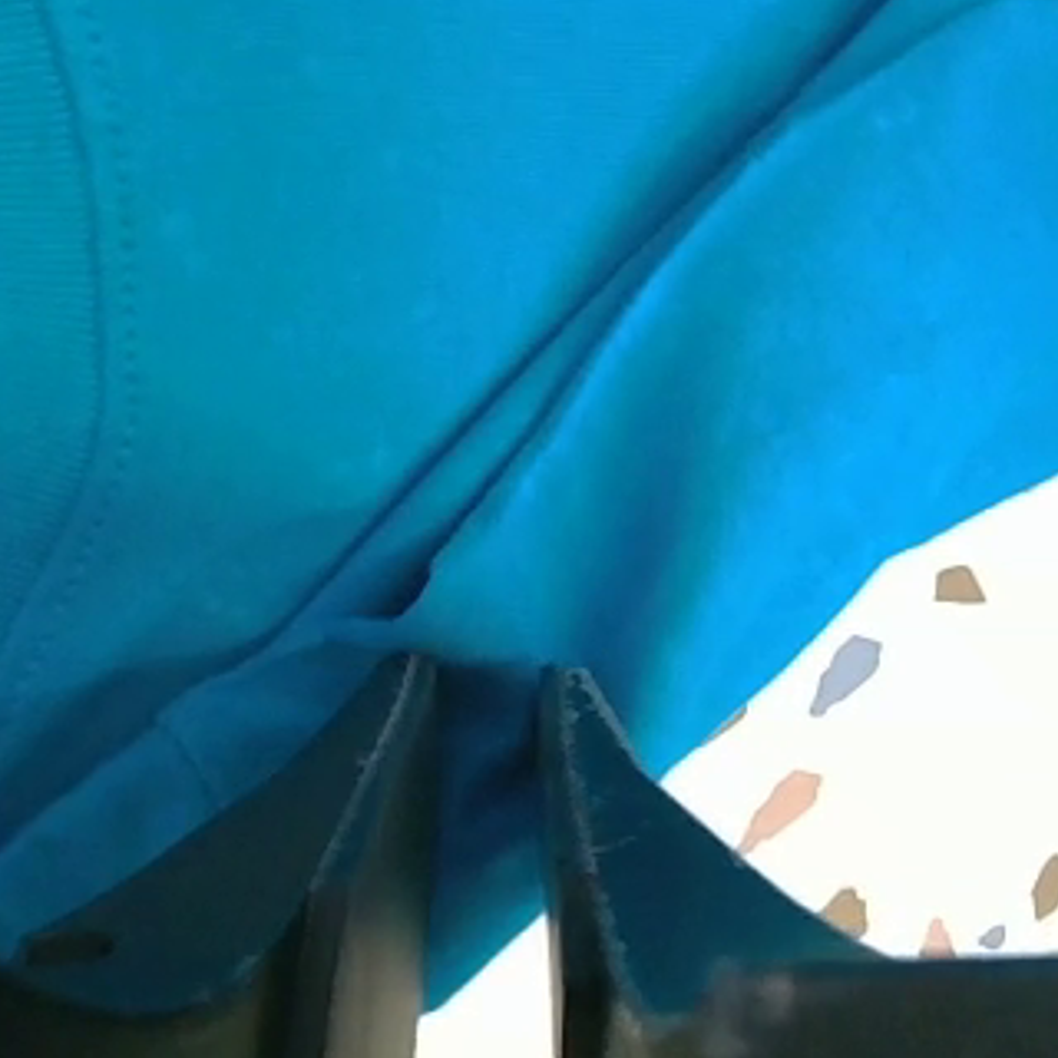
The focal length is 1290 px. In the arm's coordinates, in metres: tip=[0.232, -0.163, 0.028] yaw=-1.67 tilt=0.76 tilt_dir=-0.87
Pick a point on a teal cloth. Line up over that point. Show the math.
Teal cloth: at (180, 193)
Spot straight below the gripper: (476, 673)
Error right in the picture ≈ -0.025 m
Error up in the picture ≈ 0.054 m
Picture right, in the arm's axes = (cos(yaw), sin(yaw)) = (cos(-1.67), sin(-1.67)) = (-0.099, -0.995)
Picture up, in the arm's axes = (-sin(yaw), cos(yaw)) = (0.995, -0.099)
Move = error right × picture right + error up × picture up = -0.025 × (-0.099, -0.995) + 0.054 × (0.995, -0.099) = (0.056, 0.020) m
Goal = tip + move = (0.232, -0.163) + (0.056, 0.020) = (0.288, -0.143) m
Length of the move = √(0.056² + 0.020²) = 0.059 m
Lined up before the move (within 0.02 m)? 0.059 ≥ 0.02, so no
